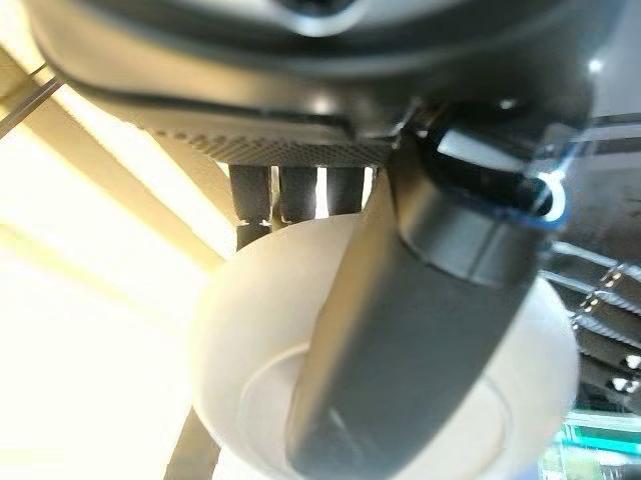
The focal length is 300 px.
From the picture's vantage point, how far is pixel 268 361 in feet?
0.277

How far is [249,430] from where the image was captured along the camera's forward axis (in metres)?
0.093

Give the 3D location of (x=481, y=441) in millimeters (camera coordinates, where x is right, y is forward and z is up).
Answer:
(47, 97, -60)

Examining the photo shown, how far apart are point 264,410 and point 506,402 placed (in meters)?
0.071

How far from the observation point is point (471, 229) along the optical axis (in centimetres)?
5.0

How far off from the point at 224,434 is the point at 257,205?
0.085 m

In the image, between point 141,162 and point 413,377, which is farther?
point 141,162

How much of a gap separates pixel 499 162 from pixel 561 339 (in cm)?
6.6

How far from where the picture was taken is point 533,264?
5.4cm

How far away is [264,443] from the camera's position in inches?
3.70

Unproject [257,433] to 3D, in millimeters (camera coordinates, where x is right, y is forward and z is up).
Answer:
(-23, 93, -55)

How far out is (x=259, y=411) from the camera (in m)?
0.090

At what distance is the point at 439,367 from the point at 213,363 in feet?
0.212

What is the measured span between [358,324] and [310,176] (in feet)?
0.255

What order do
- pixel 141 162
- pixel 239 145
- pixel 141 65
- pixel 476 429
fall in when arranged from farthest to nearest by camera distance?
pixel 141 162
pixel 476 429
pixel 239 145
pixel 141 65

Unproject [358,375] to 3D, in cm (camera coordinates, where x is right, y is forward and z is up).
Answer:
(0.5, 6.5, -2.6)

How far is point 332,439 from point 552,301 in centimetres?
7.3

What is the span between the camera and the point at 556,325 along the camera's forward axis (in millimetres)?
88

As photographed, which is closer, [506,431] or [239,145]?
[239,145]

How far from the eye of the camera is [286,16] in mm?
40

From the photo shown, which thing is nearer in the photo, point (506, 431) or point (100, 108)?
point (100, 108)

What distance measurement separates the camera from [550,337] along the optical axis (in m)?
0.086

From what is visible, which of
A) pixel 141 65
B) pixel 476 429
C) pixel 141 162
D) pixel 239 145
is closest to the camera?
pixel 141 65
